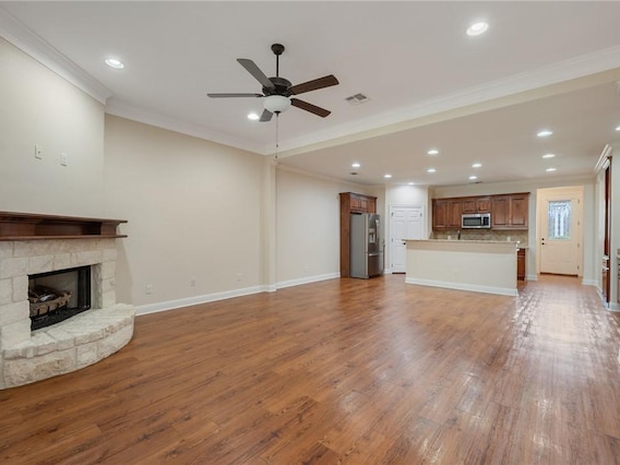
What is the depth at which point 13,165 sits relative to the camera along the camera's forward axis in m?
2.70

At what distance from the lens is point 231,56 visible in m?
2.91

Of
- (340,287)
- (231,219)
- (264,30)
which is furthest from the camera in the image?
(340,287)

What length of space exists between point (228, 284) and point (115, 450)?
12.5 ft

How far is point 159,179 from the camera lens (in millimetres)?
4534

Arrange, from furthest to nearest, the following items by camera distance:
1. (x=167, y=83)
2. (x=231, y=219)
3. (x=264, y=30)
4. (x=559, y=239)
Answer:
(x=559, y=239) > (x=231, y=219) > (x=167, y=83) > (x=264, y=30)

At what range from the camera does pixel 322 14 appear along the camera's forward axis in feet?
7.66

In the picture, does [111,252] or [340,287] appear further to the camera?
[340,287]

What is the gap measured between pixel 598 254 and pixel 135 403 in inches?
344

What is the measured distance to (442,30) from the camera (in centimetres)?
246

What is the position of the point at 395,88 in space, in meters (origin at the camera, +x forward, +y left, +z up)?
(3.49, -1.04, 1.73)

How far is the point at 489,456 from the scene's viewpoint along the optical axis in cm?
158

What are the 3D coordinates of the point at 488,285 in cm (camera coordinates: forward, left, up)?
(588, -367, -109)

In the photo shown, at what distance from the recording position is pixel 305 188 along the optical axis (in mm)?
7126

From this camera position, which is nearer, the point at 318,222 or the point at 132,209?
the point at 132,209

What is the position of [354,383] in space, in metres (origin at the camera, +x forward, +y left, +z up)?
(2.39, -0.37, -1.24)

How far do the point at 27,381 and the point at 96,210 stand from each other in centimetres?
194

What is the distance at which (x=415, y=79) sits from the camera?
3259mm

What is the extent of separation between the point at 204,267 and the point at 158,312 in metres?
0.99

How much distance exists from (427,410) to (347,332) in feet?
5.36

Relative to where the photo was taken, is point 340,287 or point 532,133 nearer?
point 532,133

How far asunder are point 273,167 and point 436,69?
373cm

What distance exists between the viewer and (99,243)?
138 inches
